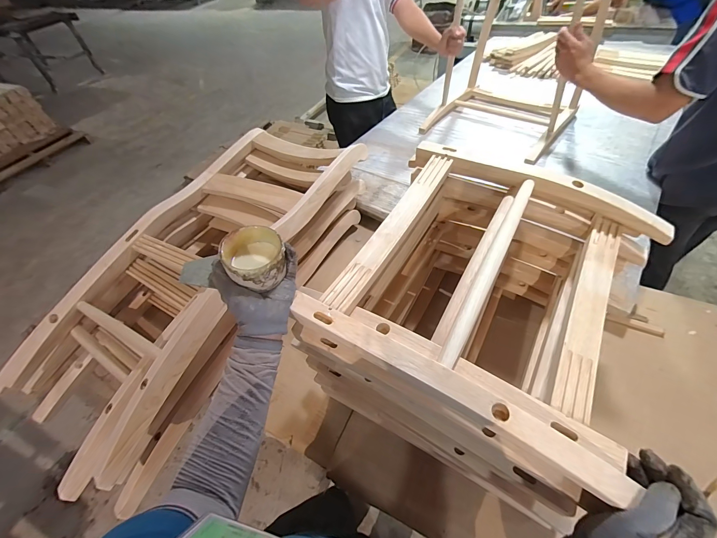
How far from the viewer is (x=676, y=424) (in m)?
0.620

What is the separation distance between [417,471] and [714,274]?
7.115 feet

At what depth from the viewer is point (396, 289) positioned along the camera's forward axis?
677 millimetres

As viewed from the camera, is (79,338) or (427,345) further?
(79,338)

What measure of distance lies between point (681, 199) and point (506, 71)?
3.741ft

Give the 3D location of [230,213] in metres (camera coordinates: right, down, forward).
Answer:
(-0.407, -0.177, 1.010)

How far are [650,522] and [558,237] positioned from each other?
46.2 centimetres

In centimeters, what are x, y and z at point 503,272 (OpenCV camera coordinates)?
(35.0, 0.9, 76.4)

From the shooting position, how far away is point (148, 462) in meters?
0.700

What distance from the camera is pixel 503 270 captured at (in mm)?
760

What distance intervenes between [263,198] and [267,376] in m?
0.614

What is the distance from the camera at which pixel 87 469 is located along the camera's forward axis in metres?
0.607

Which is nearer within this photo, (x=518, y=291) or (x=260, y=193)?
(x=518, y=291)

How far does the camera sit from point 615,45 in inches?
67.84

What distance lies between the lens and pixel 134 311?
0.925 metres

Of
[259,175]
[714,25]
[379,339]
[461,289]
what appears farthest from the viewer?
[259,175]

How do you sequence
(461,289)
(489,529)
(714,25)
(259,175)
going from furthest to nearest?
(259,175) > (714,25) > (489,529) > (461,289)

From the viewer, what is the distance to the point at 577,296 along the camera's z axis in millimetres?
471

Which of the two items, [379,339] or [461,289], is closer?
[379,339]

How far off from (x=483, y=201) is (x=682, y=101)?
590mm

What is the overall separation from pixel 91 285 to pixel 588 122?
70.27 inches

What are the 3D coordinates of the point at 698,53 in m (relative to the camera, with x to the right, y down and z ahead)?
(0.746, -0.474, 0.696)

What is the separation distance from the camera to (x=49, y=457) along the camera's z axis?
153.4cm
